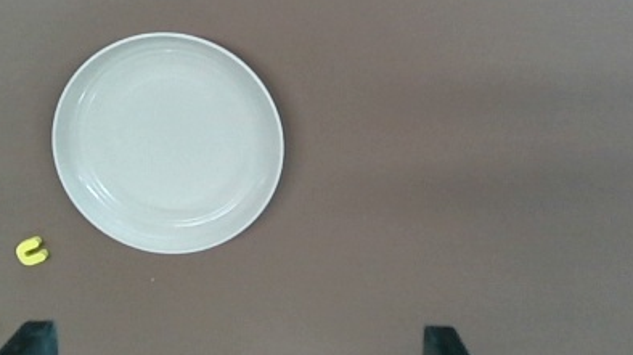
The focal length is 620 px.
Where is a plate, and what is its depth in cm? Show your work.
Position in the image: (166, 138)
Endpoints: (53, 142), (283, 142)
Size in pixels = 283 - 53 = 230 px
Actual size: about 19.8 cm
Distance = focal length * actual size / size in pixels = 620 * 19.8 / 230 = 53.4 cm
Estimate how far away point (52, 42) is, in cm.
53.6
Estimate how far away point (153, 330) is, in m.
0.605
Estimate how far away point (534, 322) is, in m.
0.603
